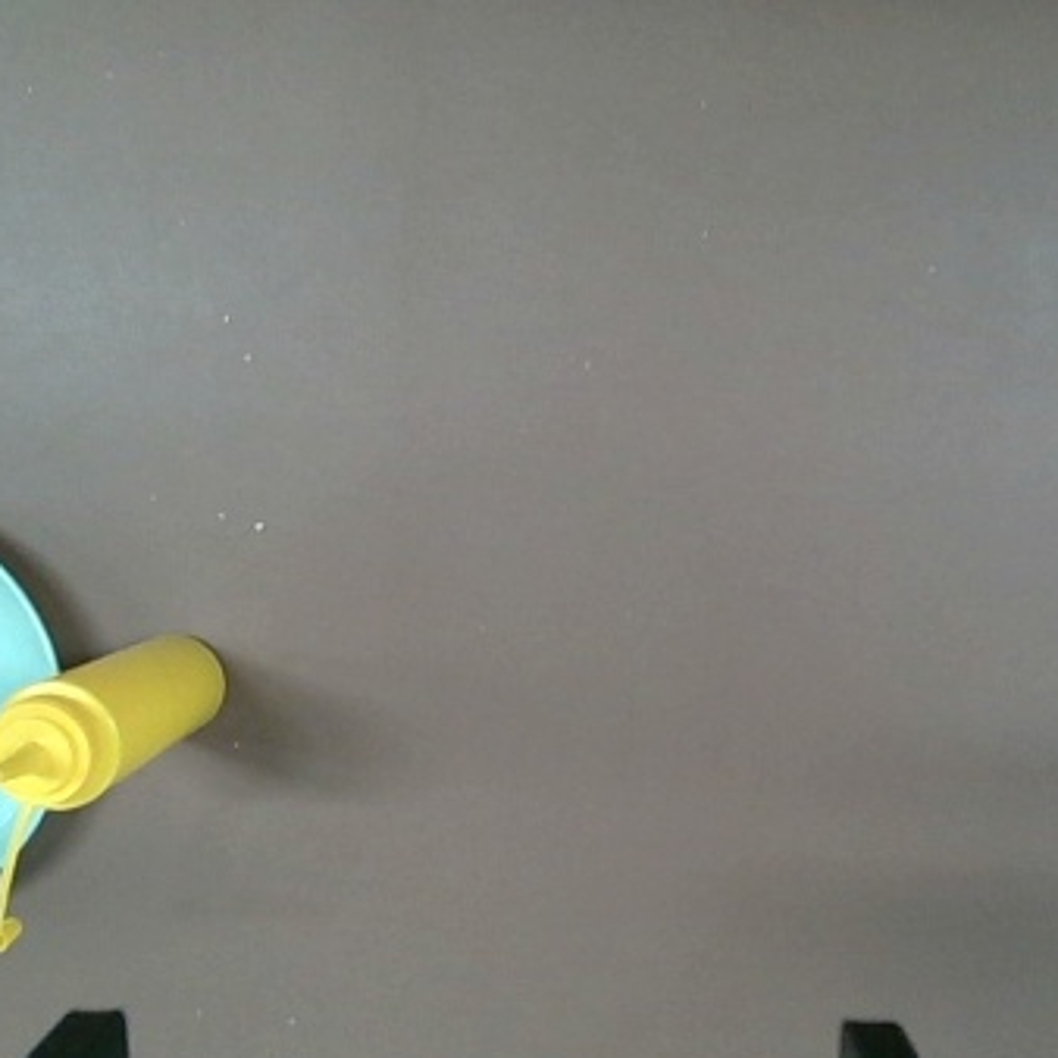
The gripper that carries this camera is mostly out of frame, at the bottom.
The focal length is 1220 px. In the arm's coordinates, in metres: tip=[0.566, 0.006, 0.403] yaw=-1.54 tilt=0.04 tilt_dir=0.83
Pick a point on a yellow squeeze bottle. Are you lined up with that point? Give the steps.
Yellow squeeze bottle: pixel (82, 727)
Where the gripper would land: (567, 658)
Gap right in the picture ≈ -0.172 m
Gap up in the picture ≈ -0.006 m
Picture right, in the arm's axes = (cos(yaw), sin(yaw)) = (cos(-1.54), sin(-1.54)) = (0.031, -1.000)
Picture up, in the arm's axes = (-sin(yaw), cos(yaw)) = (1.000, 0.031)
Move = gap right · picture right + gap up · picture up = -0.172 · (0.031, -1.000) + (-0.006) · (1.000, 0.031) = (-0.011, 0.172) m
New position = tip + move = (0.566, 0.006) + (-0.011, 0.172) = (0.555, 0.178) m
Length of the move = √((-0.011)² + 0.172²) = 0.172 m
Lined up (within 0.02 m)? 0.172 ≥ 0.02, so no
